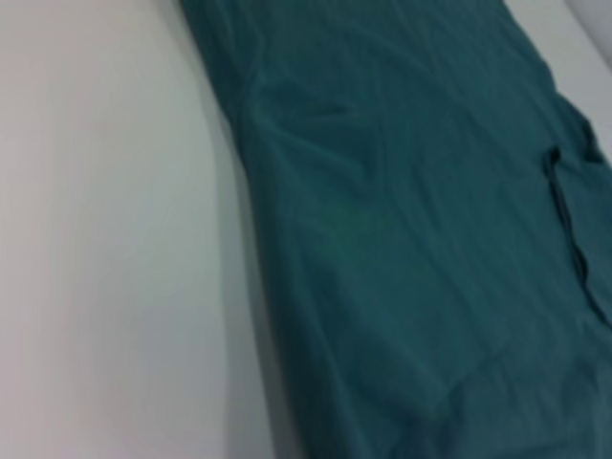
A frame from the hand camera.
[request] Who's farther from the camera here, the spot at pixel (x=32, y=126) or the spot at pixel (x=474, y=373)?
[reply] The spot at pixel (x=474, y=373)
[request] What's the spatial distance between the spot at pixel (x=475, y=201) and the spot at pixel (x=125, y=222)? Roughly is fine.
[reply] Approx. 25 cm
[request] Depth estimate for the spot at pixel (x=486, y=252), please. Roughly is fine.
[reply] Approx. 36 cm
